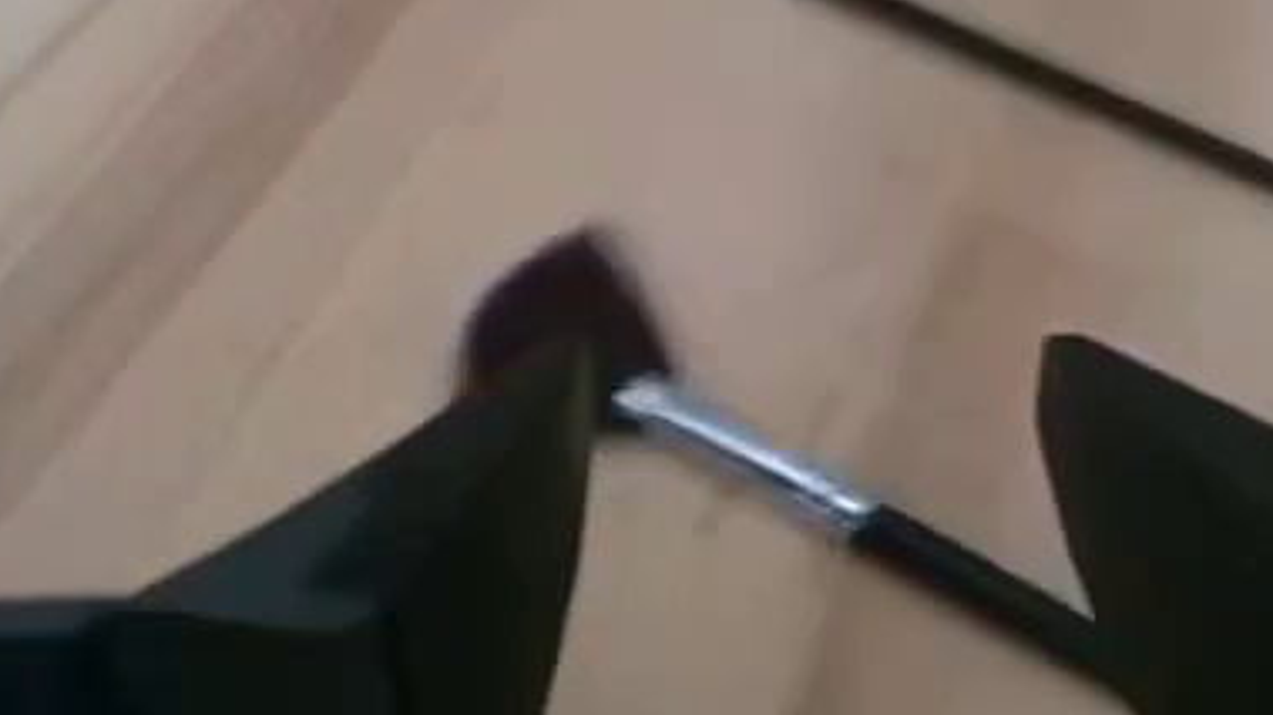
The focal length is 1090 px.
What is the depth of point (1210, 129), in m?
0.210
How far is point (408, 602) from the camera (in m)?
0.060
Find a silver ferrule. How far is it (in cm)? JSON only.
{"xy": [670, 414], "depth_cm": 17.1}
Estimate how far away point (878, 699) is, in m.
0.155
